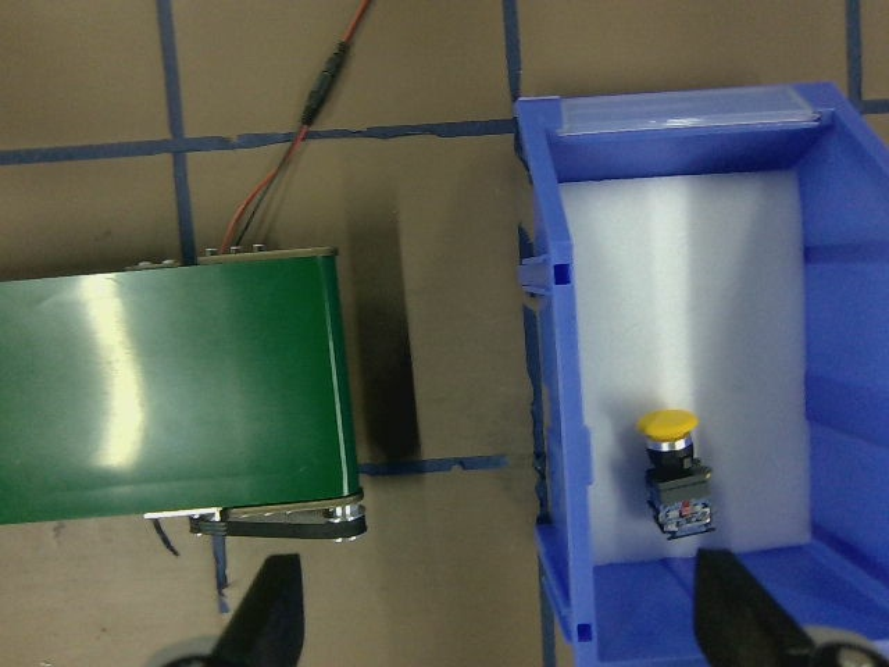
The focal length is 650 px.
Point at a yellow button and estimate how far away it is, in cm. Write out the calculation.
Location: (664, 424)
Edges: (638, 425), (696, 425)
Span in the image = 696 - 638 = 58 px
Actual span ≈ 3.5 cm
Distance = focal length * actual span / span in the image = 650 * 3.5 / 58 = 39.2 cm
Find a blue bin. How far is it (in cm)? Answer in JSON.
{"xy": [621, 612], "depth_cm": 39.7}
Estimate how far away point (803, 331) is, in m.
0.433
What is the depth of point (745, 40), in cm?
44.6
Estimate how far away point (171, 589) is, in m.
0.482
